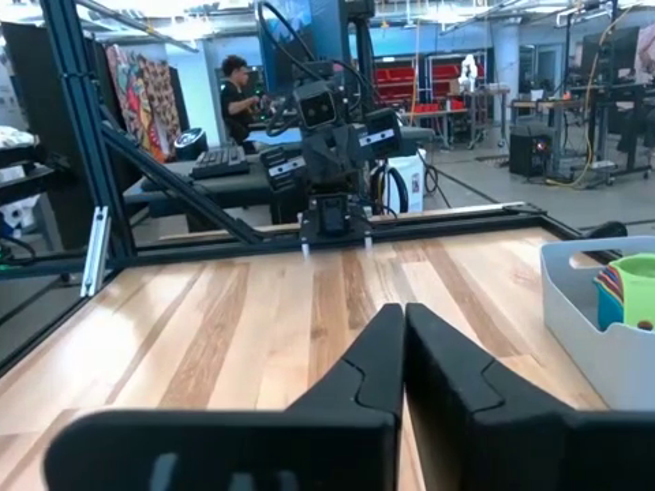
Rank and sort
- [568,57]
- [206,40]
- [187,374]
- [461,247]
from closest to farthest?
[187,374] < [461,247] < [206,40] < [568,57]

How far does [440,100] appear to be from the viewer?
4.974 metres

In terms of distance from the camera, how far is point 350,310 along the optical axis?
54.1 centimetres

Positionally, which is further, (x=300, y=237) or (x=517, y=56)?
(x=517, y=56)

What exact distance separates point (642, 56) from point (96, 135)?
5.518 metres

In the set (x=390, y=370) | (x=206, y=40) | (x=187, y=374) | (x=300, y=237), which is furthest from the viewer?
(x=206, y=40)

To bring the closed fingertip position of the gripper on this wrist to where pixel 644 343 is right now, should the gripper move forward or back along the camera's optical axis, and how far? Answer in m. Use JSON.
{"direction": "forward", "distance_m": 0.177}

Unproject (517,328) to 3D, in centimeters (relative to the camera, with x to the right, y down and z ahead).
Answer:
(20.4, 8.8, 45.6)

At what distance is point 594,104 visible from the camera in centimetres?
443.4

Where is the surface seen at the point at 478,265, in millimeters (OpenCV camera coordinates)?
(221, 29, 630)

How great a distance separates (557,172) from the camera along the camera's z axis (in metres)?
4.626

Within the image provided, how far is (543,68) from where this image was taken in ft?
15.533

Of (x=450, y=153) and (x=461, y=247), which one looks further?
(x=450, y=153)

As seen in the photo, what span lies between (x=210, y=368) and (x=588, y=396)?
0.347 m

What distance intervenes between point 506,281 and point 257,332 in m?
0.327

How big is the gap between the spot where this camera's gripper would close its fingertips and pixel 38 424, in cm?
41.9

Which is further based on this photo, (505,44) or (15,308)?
(505,44)

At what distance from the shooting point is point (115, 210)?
74.4 centimetres

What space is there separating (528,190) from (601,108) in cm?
123.2

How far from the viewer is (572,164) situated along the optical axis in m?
4.598

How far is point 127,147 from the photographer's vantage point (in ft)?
2.349

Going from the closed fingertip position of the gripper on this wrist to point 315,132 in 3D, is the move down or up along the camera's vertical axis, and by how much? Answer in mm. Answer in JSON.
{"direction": "up", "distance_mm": 166}

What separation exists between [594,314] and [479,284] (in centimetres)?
14.7

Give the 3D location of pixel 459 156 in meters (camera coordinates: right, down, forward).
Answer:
(1.581, -1.068, 5.187)

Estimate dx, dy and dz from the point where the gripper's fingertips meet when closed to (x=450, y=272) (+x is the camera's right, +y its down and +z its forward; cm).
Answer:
(15.7, 1.9, 51.0)

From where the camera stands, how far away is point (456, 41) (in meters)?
4.836

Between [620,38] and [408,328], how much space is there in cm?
575.3
